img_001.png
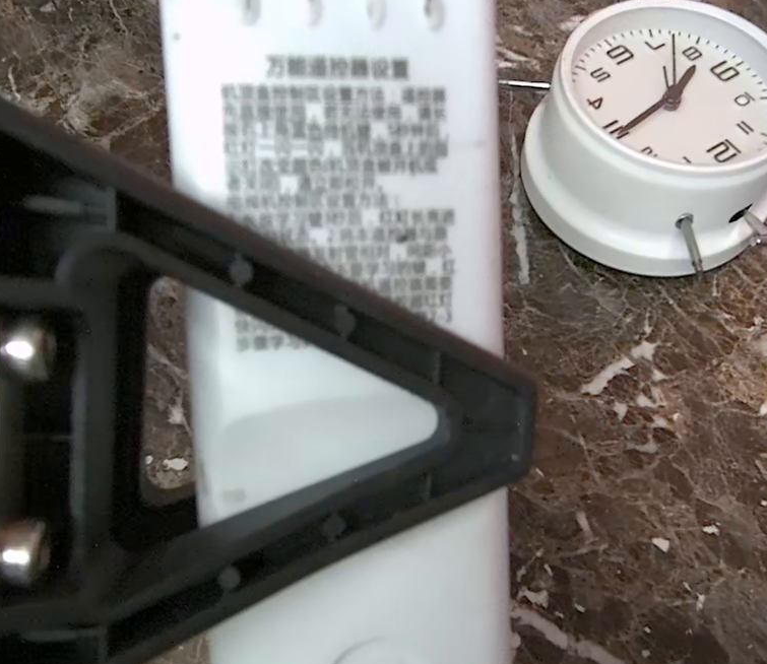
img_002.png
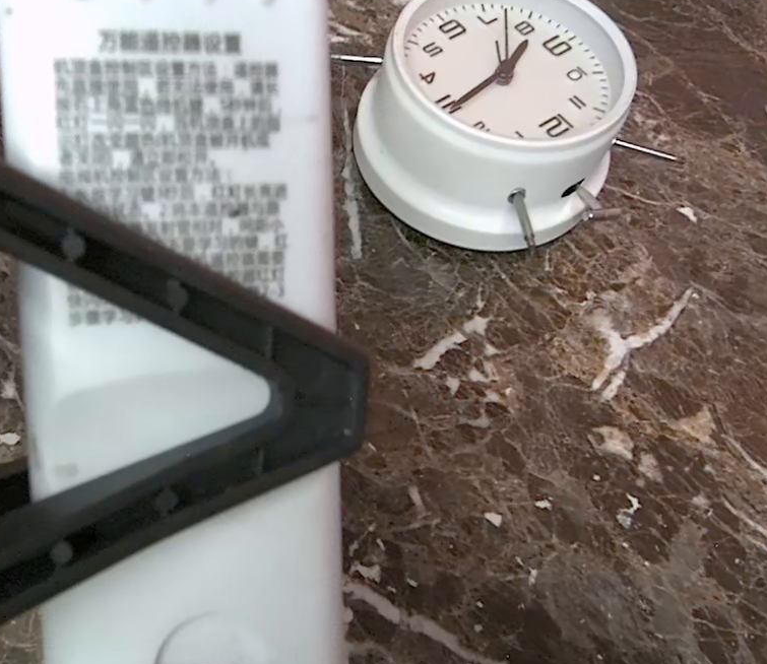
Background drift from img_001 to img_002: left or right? Left
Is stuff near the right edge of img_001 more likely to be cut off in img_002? No
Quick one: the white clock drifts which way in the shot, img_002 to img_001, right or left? Right
